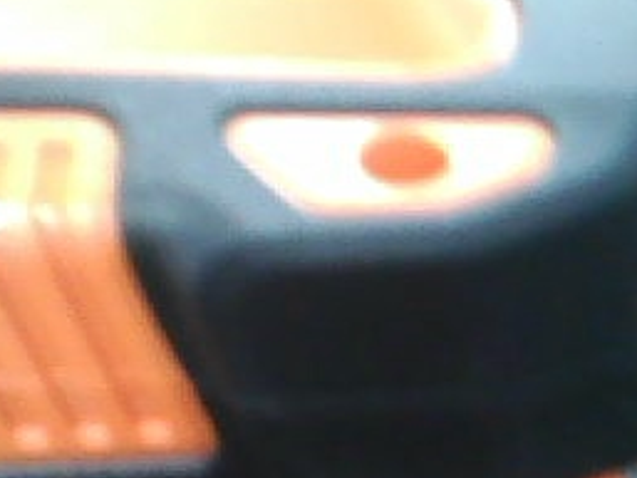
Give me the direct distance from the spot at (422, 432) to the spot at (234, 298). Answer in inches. 0.6
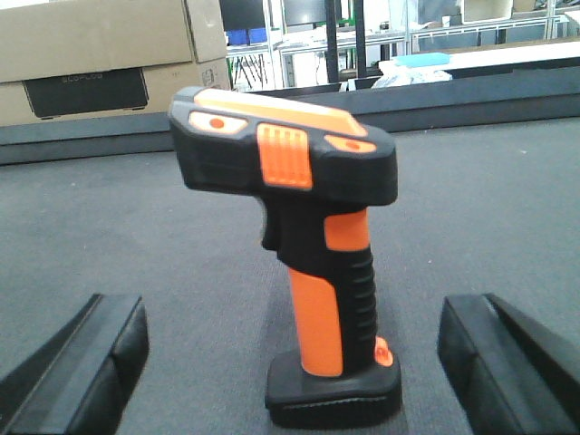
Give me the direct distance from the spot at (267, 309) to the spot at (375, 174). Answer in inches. 8.1
